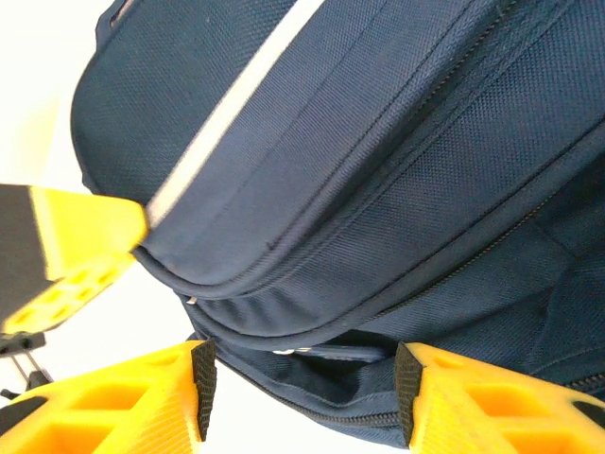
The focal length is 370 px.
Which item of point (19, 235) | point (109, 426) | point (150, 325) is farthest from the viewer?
point (150, 325)

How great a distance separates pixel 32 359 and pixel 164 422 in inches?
22.74

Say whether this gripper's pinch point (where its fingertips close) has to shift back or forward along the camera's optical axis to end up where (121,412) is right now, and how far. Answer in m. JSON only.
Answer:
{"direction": "back", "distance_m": 0.034}

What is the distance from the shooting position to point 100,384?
0.070m

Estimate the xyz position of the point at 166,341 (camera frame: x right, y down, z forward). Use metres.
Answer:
(-0.119, 0.102, 0.330)

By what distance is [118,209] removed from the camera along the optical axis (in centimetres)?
15.1

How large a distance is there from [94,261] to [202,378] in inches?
3.15

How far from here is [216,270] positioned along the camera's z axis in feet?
0.508

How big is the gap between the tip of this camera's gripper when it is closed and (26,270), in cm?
10.3

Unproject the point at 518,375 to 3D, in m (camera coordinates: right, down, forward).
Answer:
(0.043, 0.029, 0.073)

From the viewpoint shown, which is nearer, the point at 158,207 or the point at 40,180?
the point at 158,207

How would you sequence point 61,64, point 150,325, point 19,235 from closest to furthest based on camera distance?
point 19,235 → point 150,325 → point 61,64

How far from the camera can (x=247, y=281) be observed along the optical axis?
0.494ft

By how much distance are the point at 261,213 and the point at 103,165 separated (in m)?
0.096

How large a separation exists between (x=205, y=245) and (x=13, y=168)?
0.596m

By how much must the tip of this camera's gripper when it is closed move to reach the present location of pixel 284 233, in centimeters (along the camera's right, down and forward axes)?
(-0.7, -3.1, 3.9)

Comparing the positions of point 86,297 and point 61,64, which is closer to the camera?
point 86,297

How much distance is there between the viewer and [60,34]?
573 millimetres

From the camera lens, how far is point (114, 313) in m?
0.388

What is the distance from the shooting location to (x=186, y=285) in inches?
6.59

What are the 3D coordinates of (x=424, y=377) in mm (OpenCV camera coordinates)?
(25, 31, 76)

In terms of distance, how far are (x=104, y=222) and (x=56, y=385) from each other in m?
0.088

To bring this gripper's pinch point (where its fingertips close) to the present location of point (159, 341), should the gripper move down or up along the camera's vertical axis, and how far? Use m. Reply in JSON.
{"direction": "down", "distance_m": 0.071}

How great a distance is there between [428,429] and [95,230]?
0.130 metres

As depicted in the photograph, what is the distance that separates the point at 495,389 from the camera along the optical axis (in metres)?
0.070

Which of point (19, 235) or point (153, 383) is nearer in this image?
point (153, 383)

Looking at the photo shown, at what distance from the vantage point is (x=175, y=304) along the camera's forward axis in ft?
1.075
